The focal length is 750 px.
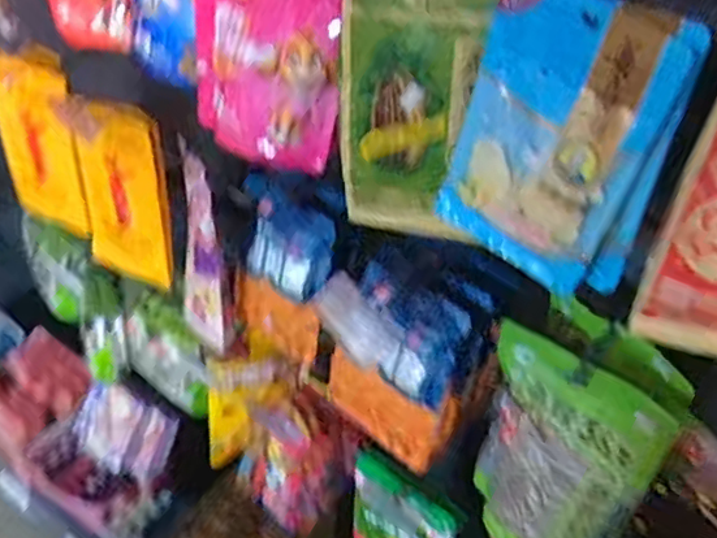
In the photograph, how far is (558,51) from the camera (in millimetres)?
538

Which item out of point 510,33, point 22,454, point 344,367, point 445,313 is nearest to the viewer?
point 510,33

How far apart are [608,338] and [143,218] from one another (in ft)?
2.099

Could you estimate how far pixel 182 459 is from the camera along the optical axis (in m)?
1.359

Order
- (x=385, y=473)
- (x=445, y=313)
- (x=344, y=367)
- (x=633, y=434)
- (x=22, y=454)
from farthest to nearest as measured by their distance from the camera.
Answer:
(x=22, y=454), (x=385, y=473), (x=344, y=367), (x=445, y=313), (x=633, y=434)

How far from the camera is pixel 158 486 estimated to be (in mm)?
1350

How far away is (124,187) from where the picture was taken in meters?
1.016

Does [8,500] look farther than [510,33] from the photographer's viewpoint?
Yes

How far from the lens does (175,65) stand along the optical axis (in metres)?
0.841

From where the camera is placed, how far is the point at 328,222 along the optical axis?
822 mm

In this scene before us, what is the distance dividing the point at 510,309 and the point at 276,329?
295mm

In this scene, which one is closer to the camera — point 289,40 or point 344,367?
point 289,40

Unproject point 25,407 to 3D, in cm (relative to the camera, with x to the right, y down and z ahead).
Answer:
(-64.6, 26.9, 146.6)

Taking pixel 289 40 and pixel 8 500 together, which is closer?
pixel 289 40

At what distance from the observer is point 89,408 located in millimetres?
1458

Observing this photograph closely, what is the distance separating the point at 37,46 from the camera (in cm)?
99.9

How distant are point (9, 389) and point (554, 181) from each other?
4.240 feet

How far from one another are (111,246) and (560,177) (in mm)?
742

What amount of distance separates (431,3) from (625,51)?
17.2 centimetres

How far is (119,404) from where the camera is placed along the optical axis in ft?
4.713

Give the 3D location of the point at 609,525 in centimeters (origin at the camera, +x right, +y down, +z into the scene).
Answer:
(24.2, 24.7, 71.2)

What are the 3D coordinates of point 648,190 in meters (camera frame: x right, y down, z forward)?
(0.235, -0.064, 0.598)

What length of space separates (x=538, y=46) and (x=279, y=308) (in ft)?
1.527
